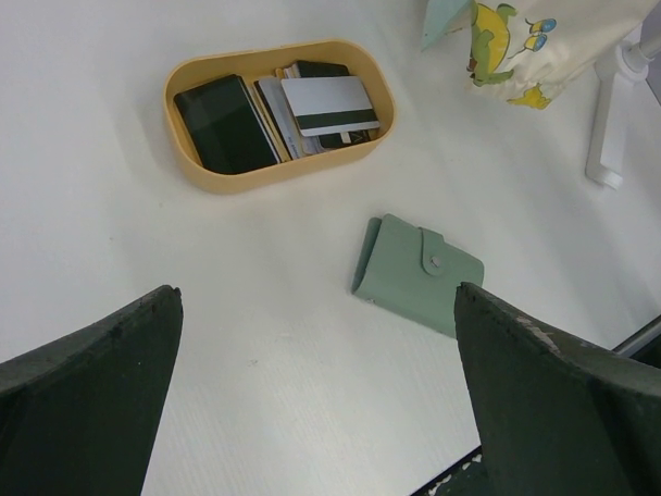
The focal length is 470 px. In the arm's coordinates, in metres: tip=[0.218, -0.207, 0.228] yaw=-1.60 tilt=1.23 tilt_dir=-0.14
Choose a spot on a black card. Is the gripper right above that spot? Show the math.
Black card: pixel (214, 104)
Spot straight below the gripper: (228, 353)
Offset right in the picture ≈ -0.026 m
Offset up in the picture ≈ 0.190 m
Picture right, in the arm's axes = (cos(yaw), sin(yaw)) = (cos(-1.60), sin(-1.60)) = (-0.029, -1.000)
Picture up, in the arm's axes = (-sin(yaw), cos(yaw)) = (1.000, -0.029)
Move = offset right · picture right + offset up · picture up = -0.026 · (-0.029, -1.000) + 0.190 · (1.000, -0.029) = (0.191, 0.020) m
Target = tip + move = (0.218, -0.207) + (0.191, 0.020) = (0.409, -0.187) m
Distance to move = √(0.191² + 0.020²) = 0.192 m
Lined up (within 0.02 m)? 0.192 ≥ 0.02, so no
